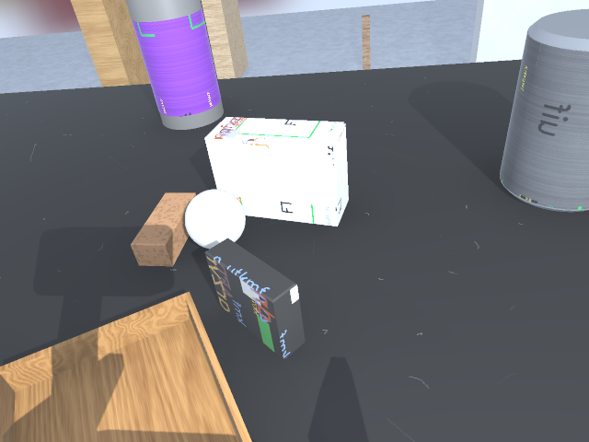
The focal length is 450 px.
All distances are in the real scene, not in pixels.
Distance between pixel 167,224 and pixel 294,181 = 3.5 in
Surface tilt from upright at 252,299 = 0 deg
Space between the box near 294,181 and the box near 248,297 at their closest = 2.9 in
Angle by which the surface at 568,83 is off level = 90 deg
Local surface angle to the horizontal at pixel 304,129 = 0 deg
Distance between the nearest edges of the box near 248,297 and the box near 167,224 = 2.1 in
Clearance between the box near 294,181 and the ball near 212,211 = 0.5 in
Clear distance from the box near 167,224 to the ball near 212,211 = 0.2 in
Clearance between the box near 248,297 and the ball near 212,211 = 1.3 in
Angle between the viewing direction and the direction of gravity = 54 deg
